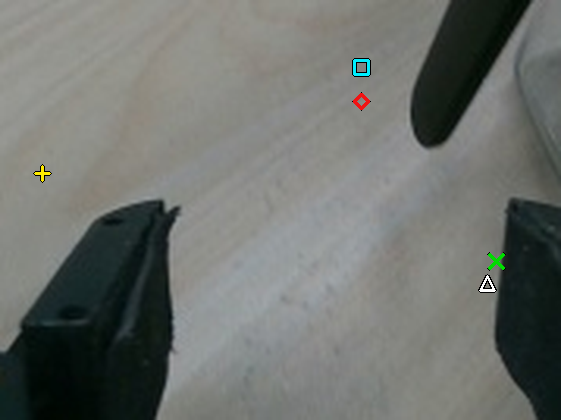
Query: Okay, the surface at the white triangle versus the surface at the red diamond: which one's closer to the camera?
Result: the surface at the white triangle
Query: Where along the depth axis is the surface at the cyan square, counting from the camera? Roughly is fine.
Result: 17 centimeters
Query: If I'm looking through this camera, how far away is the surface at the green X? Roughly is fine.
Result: 14 centimeters
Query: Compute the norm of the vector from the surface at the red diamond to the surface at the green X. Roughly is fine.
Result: 5 centimeters
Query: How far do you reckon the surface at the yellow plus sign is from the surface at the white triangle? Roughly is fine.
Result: 10 centimeters
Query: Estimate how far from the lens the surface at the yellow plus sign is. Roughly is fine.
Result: 15 centimeters
